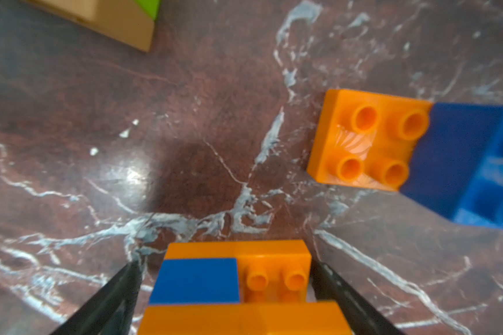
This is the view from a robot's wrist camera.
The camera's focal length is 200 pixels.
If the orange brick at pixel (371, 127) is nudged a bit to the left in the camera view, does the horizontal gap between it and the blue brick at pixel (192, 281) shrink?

yes

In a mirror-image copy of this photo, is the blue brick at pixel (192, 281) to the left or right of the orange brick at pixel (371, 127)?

right

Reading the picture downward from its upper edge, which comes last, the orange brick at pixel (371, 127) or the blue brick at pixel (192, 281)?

the blue brick

